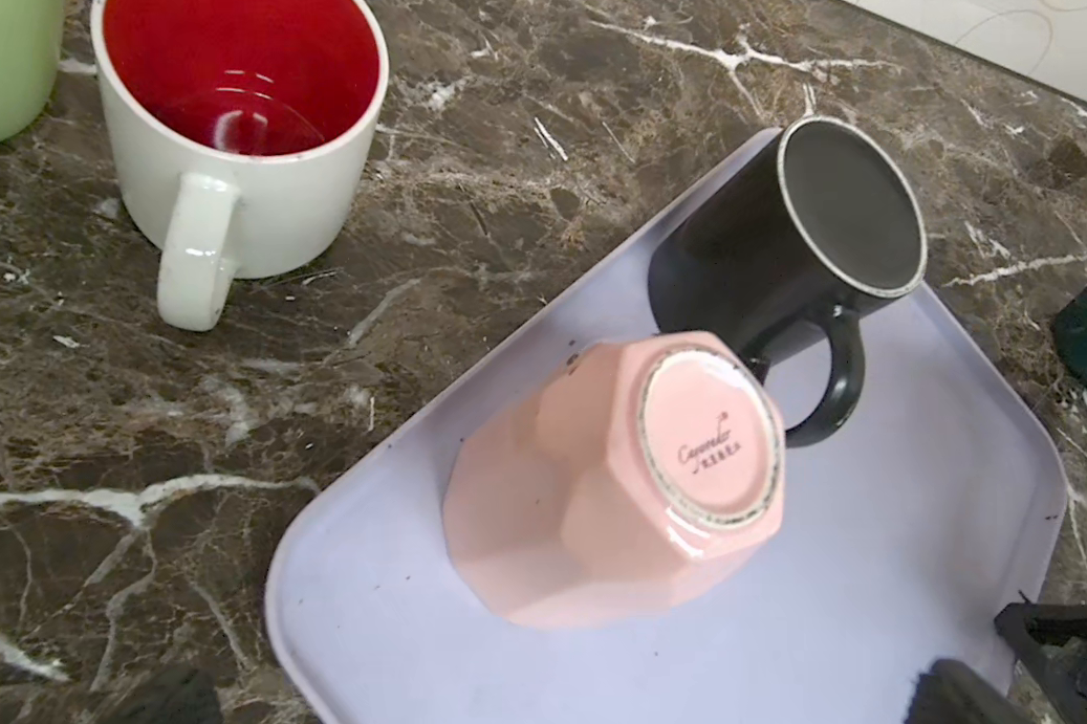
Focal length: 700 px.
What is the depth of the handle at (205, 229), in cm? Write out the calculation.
Physical span ≈ 4.5 cm
Edges: (183, 328), (217, 177)
Apparent span = √((217 - 183)² + (328 - 177)²) = 155 px
Distance = focal length · physical span / apparent span = 700 · 4.5 / 155 = 20.3 cm
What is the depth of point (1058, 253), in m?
0.539
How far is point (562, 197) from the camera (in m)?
0.352
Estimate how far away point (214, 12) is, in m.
0.247
